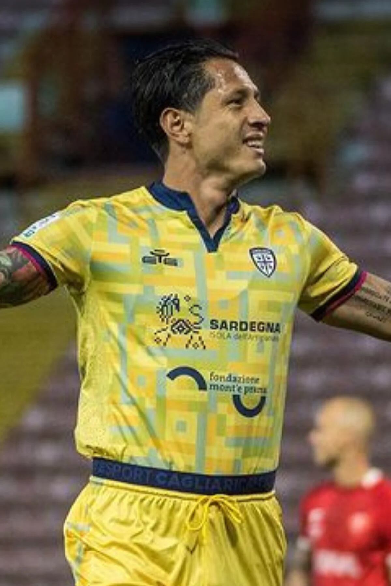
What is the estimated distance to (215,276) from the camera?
9859 mm

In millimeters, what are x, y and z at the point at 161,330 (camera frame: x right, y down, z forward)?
(-78, 86, 9758)

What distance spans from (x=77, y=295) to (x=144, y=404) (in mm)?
365

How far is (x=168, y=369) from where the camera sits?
9719 mm

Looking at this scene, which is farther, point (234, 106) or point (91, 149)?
point (91, 149)

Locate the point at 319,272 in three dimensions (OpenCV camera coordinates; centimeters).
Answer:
(29, -5, 1026)

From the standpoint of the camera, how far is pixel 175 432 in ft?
31.8

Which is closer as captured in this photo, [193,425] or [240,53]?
[193,425]

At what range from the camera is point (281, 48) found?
25625 mm

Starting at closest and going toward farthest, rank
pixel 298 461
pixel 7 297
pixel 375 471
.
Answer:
pixel 7 297 → pixel 375 471 → pixel 298 461

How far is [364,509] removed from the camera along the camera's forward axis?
16578 mm

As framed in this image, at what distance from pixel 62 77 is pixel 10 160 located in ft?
3.36

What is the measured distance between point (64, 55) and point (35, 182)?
892 millimetres

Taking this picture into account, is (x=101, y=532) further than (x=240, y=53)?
No

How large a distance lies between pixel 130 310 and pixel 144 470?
14.8 inches

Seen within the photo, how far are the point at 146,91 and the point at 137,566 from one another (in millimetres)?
1300

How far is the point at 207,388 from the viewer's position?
9719mm

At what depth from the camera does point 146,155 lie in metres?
26.2

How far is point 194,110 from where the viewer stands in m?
10.1

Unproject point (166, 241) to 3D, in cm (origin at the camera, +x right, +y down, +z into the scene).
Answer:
(-7, -12, 990)

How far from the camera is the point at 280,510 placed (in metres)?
10.1

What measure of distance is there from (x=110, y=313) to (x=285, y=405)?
13466mm

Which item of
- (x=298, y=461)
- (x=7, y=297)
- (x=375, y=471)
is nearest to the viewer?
(x=7, y=297)
